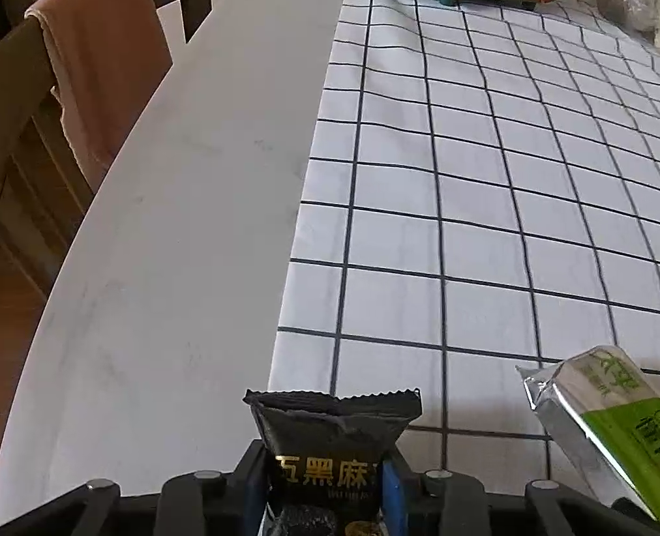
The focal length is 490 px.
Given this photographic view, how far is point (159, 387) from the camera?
195mm

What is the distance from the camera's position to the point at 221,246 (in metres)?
0.24

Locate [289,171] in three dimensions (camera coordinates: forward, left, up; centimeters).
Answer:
(27.8, 2.3, 5.6)

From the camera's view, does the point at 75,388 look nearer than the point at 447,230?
Yes

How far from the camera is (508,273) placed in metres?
0.24

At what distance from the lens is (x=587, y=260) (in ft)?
0.83

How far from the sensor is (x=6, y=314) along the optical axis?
1083mm

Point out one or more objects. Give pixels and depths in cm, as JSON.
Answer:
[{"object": "black snack packet", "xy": [329, 462], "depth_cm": 12.1}, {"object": "checked tablecloth", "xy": [522, 194], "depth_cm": 27.9}]

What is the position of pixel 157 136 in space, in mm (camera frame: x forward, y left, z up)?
(298, 111, 89)

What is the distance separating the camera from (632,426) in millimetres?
142

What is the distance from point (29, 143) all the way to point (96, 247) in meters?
0.26

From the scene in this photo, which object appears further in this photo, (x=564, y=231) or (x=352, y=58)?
(x=352, y=58)

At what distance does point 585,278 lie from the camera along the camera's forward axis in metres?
0.24

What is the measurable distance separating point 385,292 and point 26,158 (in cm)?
37.6

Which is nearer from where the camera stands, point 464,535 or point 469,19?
point 464,535

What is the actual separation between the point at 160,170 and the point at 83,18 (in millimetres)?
300

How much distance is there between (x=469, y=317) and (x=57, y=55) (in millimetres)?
464

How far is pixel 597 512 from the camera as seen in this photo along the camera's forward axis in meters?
0.07
